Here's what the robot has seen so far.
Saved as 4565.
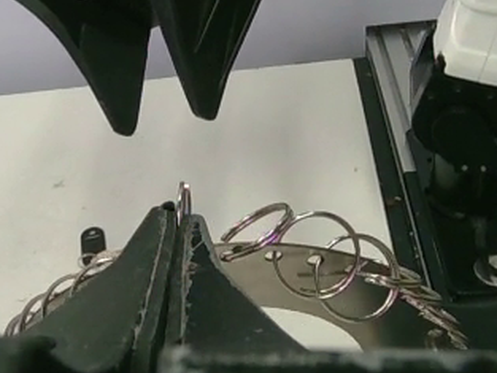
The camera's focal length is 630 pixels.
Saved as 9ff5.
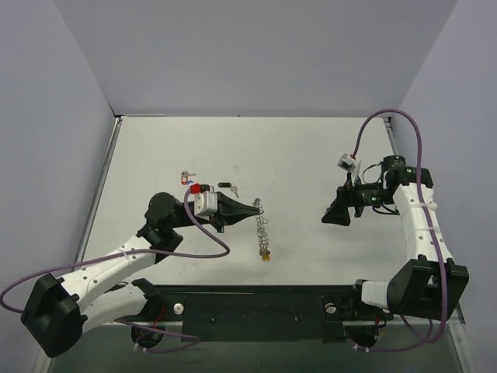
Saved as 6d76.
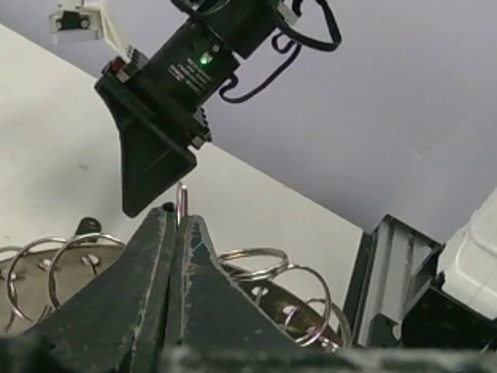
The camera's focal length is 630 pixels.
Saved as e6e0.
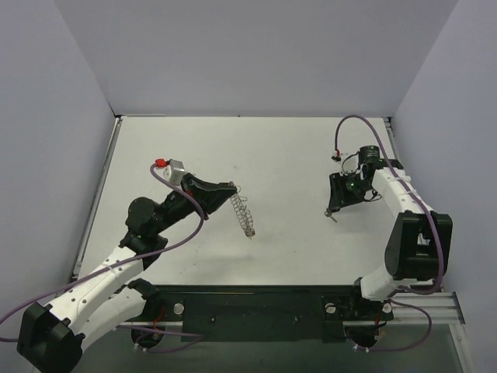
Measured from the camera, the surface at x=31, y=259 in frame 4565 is 56.1 cm away.
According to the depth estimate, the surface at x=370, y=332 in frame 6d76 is 66.8 cm from the camera.
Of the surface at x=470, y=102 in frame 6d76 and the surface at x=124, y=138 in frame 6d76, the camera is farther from the surface at x=470, y=102 in frame 6d76.
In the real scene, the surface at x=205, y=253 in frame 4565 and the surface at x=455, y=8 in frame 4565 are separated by 36.6 cm, point to point.
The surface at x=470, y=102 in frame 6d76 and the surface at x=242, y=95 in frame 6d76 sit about 28.3 cm from each other.
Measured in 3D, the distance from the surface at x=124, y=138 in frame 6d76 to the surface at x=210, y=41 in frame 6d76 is 10.2 cm.
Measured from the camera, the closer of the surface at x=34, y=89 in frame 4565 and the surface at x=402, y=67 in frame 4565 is the surface at x=402, y=67 in frame 4565.
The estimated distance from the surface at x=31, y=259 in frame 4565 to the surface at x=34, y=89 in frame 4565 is 34.9 cm.
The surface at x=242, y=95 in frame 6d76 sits 83.3 cm from the camera.
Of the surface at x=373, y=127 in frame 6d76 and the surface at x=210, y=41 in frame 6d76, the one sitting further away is the surface at x=373, y=127 in frame 6d76.
